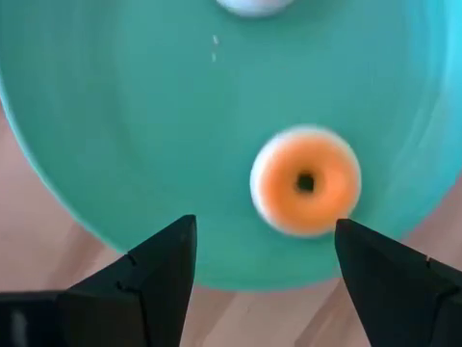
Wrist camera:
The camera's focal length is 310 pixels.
Question: Tell me whether the small orange donut located at (305,181) sits left of the fingers. Write 1 for yes and 0 for no.
Answer: 0

Question: The teal plate located at (77,116) sideways from the fingers: how far?
Answer: 7.9 centimeters to the left.

Question: As viewed from the wrist camera, by how much is the teal plate located at (77,116) above or below the gripper's line?
Answer: 3.5 centimeters up.

Question: how far do the fingers have to go forward to get to the small orange donut located at (305,181)
Answer: 3.5 centimeters.

